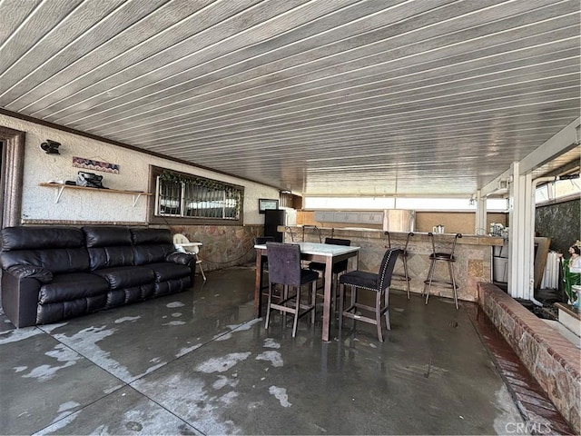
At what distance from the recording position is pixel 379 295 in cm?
295

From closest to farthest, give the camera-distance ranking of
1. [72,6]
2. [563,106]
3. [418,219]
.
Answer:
[72,6], [563,106], [418,219]

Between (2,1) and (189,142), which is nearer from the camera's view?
(2,1)

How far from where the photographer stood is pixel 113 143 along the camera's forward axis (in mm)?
4637

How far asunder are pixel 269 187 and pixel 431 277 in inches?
229

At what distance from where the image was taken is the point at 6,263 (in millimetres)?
3180

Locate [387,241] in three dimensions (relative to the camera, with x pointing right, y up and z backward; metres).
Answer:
(1.98, -0.47, -5.44)

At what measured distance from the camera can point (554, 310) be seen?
3533mm

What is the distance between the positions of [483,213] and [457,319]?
5.26m

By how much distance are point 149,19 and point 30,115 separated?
3277 millimetres

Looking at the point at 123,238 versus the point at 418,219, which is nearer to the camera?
the point at 123,238

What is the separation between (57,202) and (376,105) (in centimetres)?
465

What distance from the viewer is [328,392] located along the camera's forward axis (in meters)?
1.98

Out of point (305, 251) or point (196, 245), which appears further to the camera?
point (196, 245)

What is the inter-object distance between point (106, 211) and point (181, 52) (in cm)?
365

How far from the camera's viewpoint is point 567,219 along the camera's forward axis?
4.57 metres

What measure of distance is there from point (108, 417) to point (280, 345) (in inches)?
58.7

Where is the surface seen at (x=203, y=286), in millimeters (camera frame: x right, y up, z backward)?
(-1650, -1305, -5055)

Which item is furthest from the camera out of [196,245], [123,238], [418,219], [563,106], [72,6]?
[418,219]

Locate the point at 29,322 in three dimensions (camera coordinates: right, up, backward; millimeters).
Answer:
(-2878, -1146, -2928)

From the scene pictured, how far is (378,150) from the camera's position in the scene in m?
4.29

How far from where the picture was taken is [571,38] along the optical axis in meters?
1.66

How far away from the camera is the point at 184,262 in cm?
468
